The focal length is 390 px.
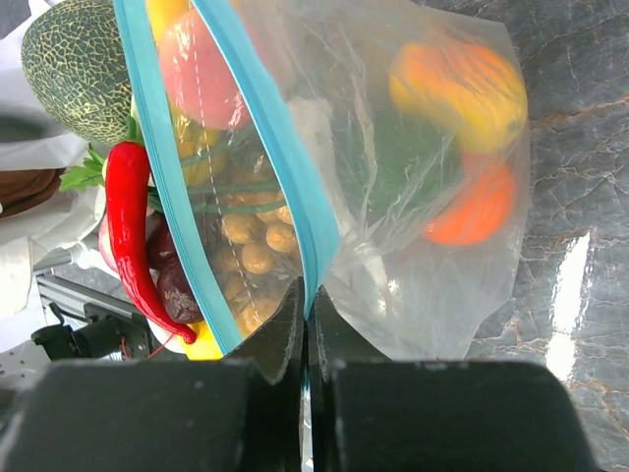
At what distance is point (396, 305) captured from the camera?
31.6cm

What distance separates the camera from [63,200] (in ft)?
1.900

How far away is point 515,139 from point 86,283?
0.752m

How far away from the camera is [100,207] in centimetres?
62.5

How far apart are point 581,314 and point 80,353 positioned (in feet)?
2.214

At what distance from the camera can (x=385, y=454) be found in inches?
1.15

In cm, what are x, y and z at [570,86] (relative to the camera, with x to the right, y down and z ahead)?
(17.9, -10.4, 26.3)

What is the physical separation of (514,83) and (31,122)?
0.555m

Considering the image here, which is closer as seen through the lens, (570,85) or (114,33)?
(570,85)

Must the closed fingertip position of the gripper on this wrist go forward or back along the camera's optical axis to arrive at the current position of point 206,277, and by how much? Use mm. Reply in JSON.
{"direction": "forward", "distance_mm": 49}

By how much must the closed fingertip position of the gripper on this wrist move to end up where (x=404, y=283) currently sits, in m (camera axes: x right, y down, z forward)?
(0.077, 0.017, 0.165)

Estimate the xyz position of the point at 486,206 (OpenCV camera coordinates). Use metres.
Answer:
(0.136, -0.023, 0.299)

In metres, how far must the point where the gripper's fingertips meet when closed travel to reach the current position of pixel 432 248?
0.189

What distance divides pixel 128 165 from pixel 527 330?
0.338 m

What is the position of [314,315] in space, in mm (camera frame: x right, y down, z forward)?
(1, 22, 107)

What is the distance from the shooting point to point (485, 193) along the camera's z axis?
296mm

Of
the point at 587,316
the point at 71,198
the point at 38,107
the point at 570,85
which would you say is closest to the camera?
the point at 570,85

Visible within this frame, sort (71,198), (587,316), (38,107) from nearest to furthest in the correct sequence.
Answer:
(587,316)
(38,107)
(71,198)

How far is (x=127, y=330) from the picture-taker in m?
0.663

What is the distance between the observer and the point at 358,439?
0.030 metres

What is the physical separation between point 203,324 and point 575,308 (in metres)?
0.288

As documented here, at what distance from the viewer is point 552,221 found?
28.8 centimetres

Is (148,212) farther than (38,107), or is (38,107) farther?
(38,107)

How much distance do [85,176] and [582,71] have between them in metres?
0.440

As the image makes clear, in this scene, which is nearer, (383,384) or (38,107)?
(383,384)

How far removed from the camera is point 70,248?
0.659 metres

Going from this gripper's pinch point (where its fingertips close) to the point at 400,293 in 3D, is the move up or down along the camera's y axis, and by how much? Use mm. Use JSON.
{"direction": "down", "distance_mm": 26}
